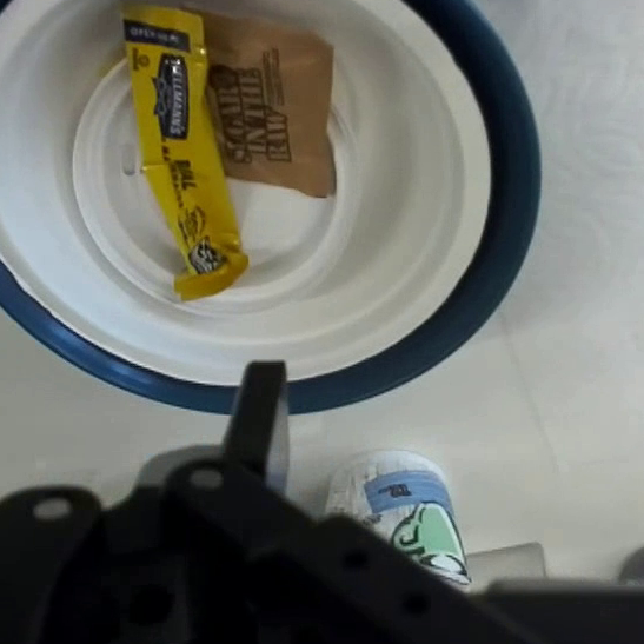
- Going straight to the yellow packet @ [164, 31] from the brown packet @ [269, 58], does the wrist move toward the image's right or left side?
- left
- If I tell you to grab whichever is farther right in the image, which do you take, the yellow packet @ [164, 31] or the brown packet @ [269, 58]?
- the brown packet
